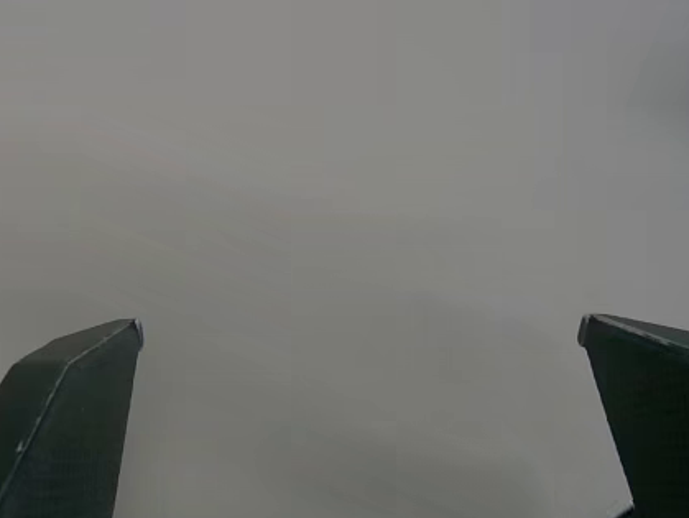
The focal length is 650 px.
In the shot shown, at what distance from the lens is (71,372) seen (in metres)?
0.071

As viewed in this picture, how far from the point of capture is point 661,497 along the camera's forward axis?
3.14 inches

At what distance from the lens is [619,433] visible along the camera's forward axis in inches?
3.57

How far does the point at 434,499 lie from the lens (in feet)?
0.353

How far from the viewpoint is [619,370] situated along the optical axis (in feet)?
0.300

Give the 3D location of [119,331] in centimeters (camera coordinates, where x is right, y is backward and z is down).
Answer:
(-3.2, -8.9, 1.0)

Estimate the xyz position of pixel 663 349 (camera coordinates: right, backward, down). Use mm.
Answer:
(38, -81, 11)

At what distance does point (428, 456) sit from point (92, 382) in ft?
0.195

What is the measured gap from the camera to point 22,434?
0.060m

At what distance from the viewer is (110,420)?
0.082 m

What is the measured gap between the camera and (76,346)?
0.079 m

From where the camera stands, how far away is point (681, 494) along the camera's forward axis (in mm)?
76

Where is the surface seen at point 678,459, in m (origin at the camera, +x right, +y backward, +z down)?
(0.038, -0.077, 0.023)
